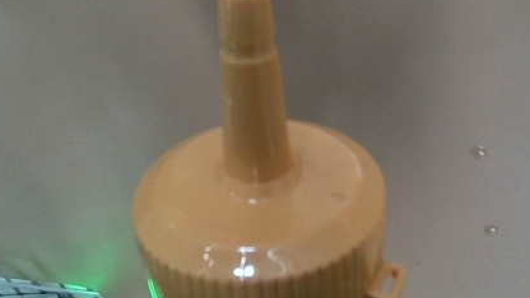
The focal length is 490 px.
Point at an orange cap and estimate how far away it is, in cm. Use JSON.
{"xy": [257, 215], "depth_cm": 8.9}
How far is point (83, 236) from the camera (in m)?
0.472
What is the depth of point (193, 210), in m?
0.090
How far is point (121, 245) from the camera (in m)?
0.466
